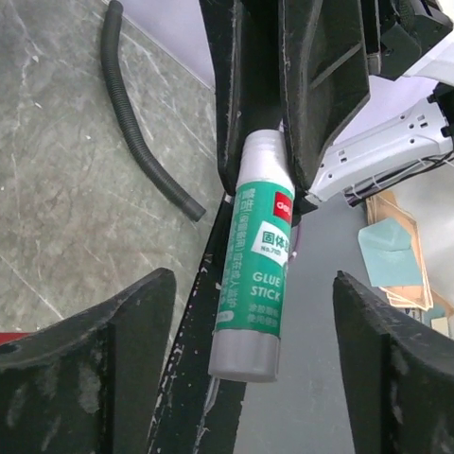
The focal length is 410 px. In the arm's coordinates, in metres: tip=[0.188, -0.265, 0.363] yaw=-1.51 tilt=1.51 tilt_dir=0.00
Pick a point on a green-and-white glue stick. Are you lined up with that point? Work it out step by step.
Green-and-white glue stick: at (245, 354)
Spot straight below the gripper: (18, 410)
Offset right in the image ≈ -0.017 m (measured in the arm's xy plane; from this camera angle, the point appears right of the landing spot)
Offset up in the image ≈ -0.036 m (measured in the arm's xy plane; from this camera angle, the point appears above the landing spot)
Image right, in the arm's axes = (cos(yaw), sin(yaw)) = (cos(-1.51), sin(-1.51)) = (0.061, -0.998)
Image up, in the arm's axes = (-sin(yaw), cos(yaw)) = (0.998, 0.061)
Move = offset right × image right + offset up × image up = -0.017 × (0.061, -0.998) + (-0.036) × (0.998, 0.061) = (-0.037, 0.015) m
Goal = tip + move = (0.188, -0.265) + (-0.037, 0.015) = (0.151, -0.250) m
Distance to move = √((-0.037)² + 0.015²) = 0.040 m
Lined up (within 0.02 m)? 0.040 ≥ 0.02, so no
